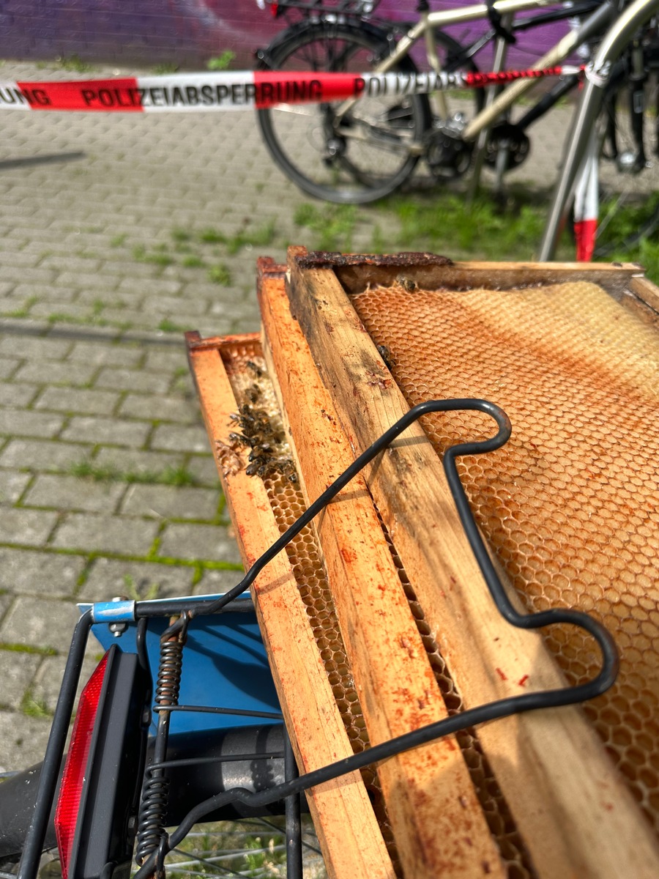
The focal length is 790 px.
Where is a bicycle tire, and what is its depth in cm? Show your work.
Pixel: (368, 116)
Opposite edges: (333, 23), (357, 202)
Apparent size = sqrt((357 - 333)^2 + (202 - 23)^2) = 181 px
Actual size ≈ 68.0 cm
Depth = focal length * actual size / apparent size = 790 * 68.0 / 181 = 296.8 cm
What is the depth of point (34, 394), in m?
2.067
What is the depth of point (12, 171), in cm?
317.2
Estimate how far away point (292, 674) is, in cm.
99.4
